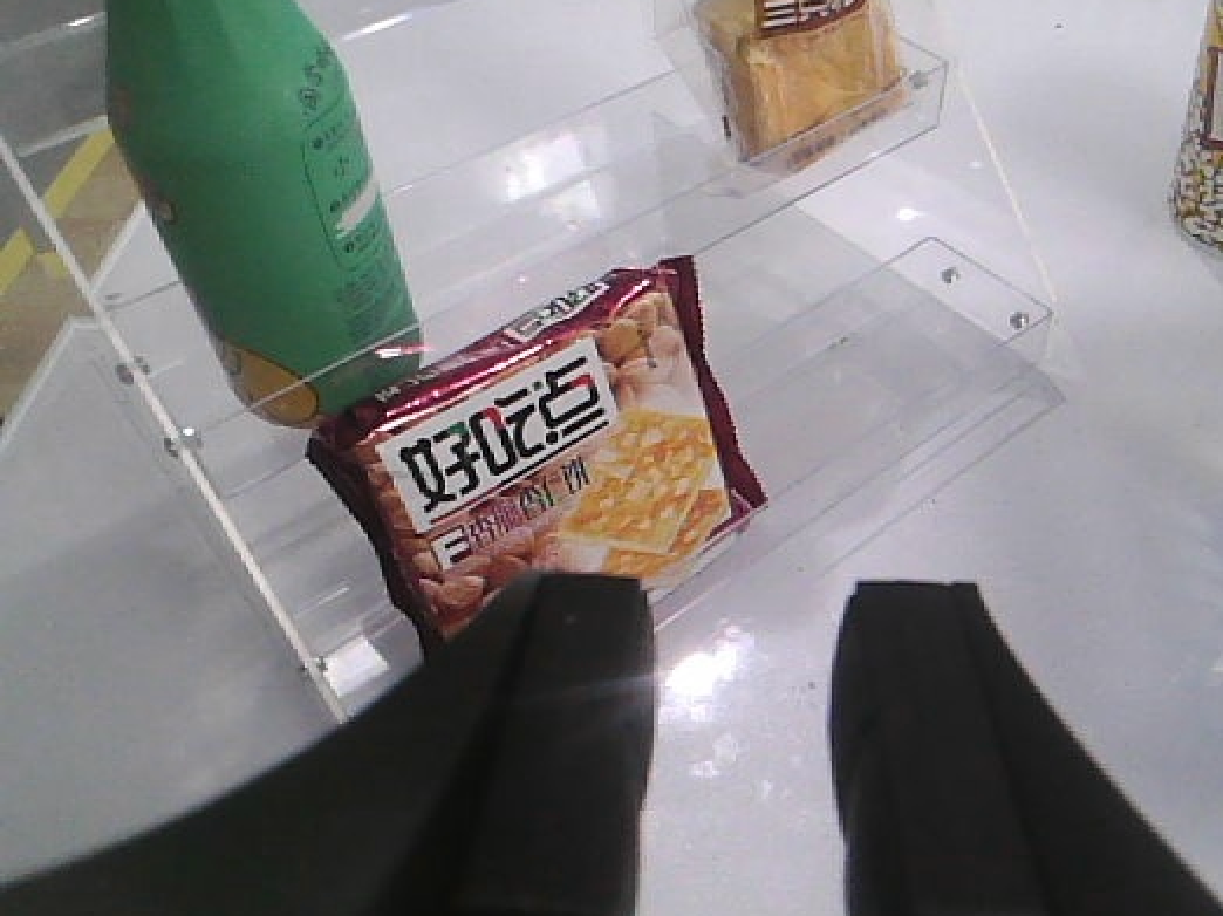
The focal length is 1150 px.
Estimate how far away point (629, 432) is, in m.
0.409
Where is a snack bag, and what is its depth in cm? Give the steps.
Location: (570, 443)
Opposite edges: (380, 554), (718, 391)
Size in pixels = √((718 − 380)² + (554 − 391)²) = 375 px
Real size ≈ 13.5 cm
Depth = focal length × real size / size in pixels = 1150 × 13.5 / 375 = 41.4 cm
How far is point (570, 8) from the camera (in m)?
0.820
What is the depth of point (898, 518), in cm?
49.0
